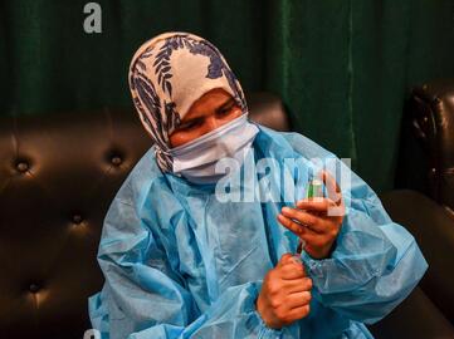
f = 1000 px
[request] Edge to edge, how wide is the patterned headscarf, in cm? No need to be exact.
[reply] 24 cm
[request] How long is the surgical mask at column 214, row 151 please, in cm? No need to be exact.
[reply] 18 cm
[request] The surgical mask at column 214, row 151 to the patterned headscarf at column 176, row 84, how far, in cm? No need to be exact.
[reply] 15 cm
